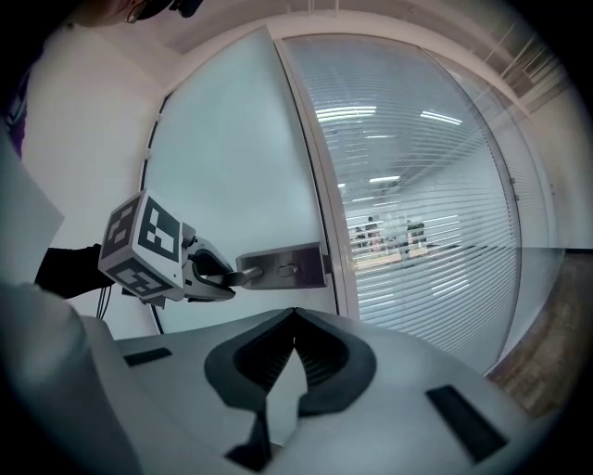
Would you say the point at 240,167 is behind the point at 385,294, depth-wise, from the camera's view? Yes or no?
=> Yes
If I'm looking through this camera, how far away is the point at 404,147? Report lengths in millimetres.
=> About 344 mm
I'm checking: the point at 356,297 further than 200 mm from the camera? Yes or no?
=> Yes
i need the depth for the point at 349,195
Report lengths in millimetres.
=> About 367 mm
